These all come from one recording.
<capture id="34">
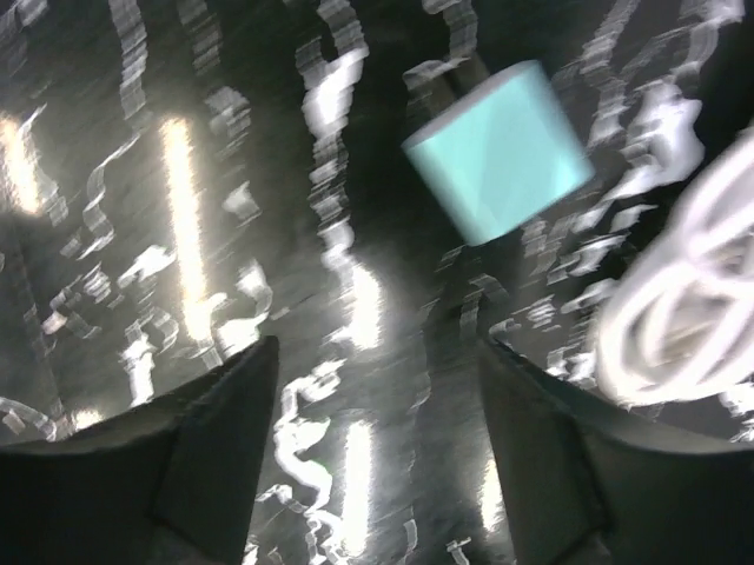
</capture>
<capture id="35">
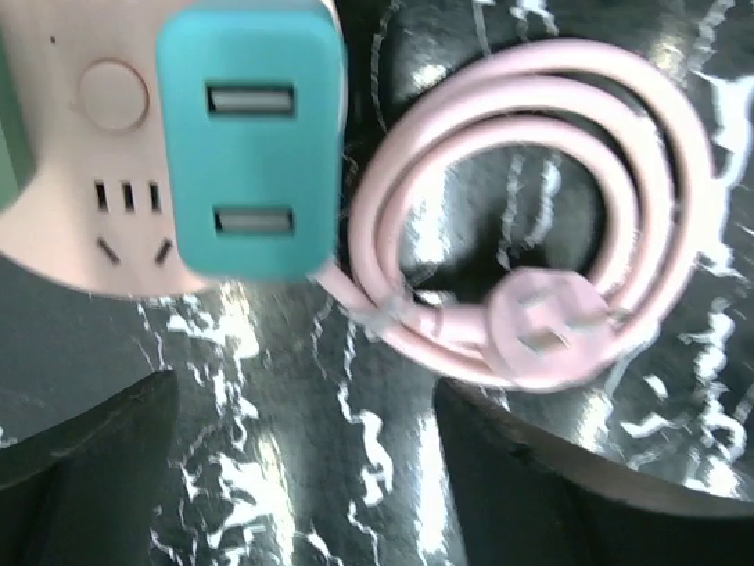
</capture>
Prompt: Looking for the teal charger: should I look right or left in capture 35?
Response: Left

